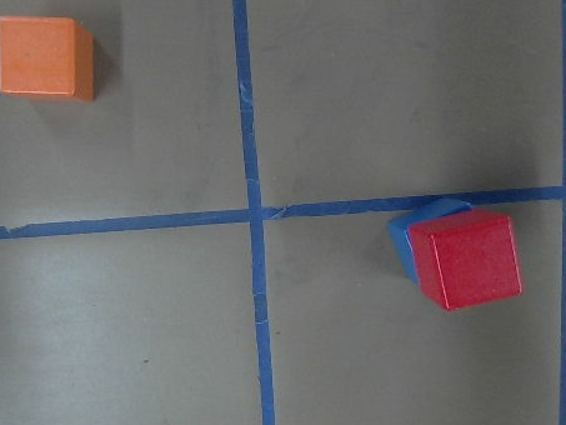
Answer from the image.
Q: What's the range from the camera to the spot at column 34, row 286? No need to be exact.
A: 43 cm.
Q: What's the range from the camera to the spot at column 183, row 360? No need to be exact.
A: 45 cm.
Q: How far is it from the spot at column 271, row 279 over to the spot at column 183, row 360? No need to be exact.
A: 9 cm.
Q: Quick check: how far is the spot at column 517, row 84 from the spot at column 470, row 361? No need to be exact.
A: 21 cm.
